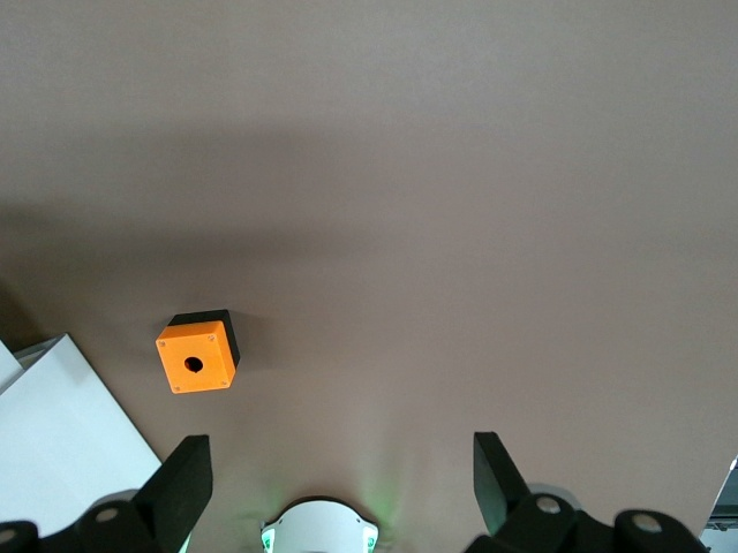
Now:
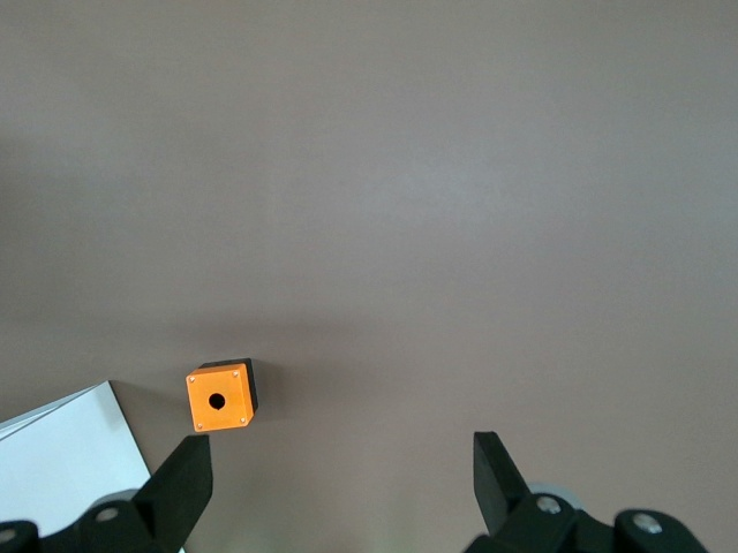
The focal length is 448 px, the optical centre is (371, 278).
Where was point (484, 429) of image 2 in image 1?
[479, 376]
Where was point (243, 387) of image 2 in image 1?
[222, 349]
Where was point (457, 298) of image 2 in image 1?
[462, 247]
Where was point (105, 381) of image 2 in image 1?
[64, 335]
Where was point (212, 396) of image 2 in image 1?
[188, 360]
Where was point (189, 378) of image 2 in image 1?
[159, 341]
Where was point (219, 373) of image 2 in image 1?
[193, 337]
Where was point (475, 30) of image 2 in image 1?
out of view
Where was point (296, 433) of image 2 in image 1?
[283, 381]
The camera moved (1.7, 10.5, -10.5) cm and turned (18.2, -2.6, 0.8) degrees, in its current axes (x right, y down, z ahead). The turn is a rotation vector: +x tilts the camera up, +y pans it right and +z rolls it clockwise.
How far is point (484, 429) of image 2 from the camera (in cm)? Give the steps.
In image 1: (479, 376)
Lens distortion: small
With the camera's turn undone = (479, 376) rotated by (-18.2, 2.6, -0.8) degrees = (520, 543)
Parallax in y = 543 − 429 = 114 px
Pixels from centre = 543 − 278 = 265 px
Depth = (focal length × move down − pixels from centre × move ahead) ÷ parallax = (448 × 10.5 − 265 × (-10.5)) ÷ 114 = (4704 − (-2782.5)) ÷ 114 = 7486.5 ÷ 114 = 65.7 cm
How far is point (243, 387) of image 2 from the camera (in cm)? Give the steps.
In image 1: (222, 349)
Lens distortion: small
With the camera's turn undone = (222, 349) rotated by (-18.2, 2.6, -0.8) degrees = (232, 508)
Parallax in y = 508 − 387 = 121 px
Pixels from centre = 508 − 278 = 230 px
Depth = (focal length × move down − pixels from centre × move ahead) ÷ parallax = (448 × 10.5 − 230 × (-10.5)) ÷ 121 = (4704 − (-2415)) ÷ 121 = 7119 ÷ 121 = 58.8 cm
